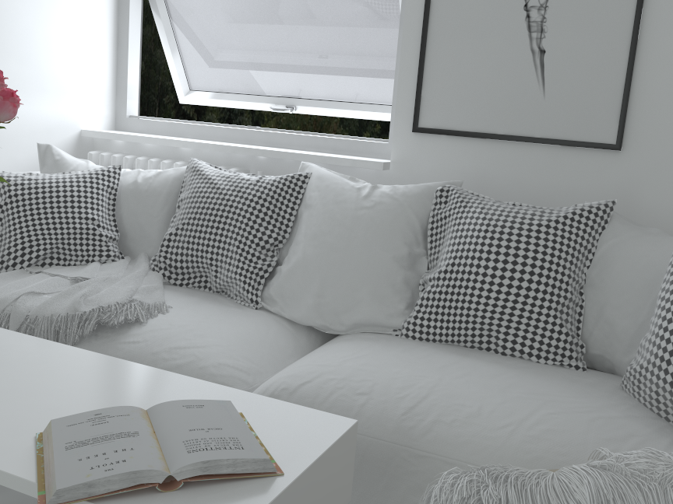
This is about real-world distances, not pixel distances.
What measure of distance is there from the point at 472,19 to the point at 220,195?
1057mm

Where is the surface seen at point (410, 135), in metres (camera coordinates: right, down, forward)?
(0.27, -0.43, 2.53)

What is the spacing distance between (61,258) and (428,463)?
1.49 meters

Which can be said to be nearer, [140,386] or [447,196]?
[140,386]

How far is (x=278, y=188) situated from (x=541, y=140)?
0.91 metres

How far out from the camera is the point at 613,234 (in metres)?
1.90

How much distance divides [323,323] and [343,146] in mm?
970

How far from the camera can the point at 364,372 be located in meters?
1.70

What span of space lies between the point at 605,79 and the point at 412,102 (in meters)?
0.67

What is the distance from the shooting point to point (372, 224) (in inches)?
82.8

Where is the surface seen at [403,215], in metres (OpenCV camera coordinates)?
(0.20, -0.11, 2.11)

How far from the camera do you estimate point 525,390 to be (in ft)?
5.34

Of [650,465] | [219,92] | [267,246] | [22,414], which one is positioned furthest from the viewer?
[219,92]

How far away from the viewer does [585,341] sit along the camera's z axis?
1.87 metres

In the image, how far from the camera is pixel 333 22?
294cm

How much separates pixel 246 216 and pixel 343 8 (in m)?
1.15

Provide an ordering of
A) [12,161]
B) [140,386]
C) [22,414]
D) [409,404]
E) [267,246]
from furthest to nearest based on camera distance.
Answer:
1. [12,161]
2. [267,246]
3. [409,404]
4. [140,386]
5. [22,414]

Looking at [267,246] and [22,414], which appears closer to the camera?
[22,414]

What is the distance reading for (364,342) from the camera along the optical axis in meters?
1.93

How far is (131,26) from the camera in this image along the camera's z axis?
10.3ft

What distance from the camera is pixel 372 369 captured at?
172 centimetres

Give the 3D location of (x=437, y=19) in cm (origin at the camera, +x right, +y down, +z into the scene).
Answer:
(36, -82, 242)

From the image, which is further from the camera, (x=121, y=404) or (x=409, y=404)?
(x=409, y=404)
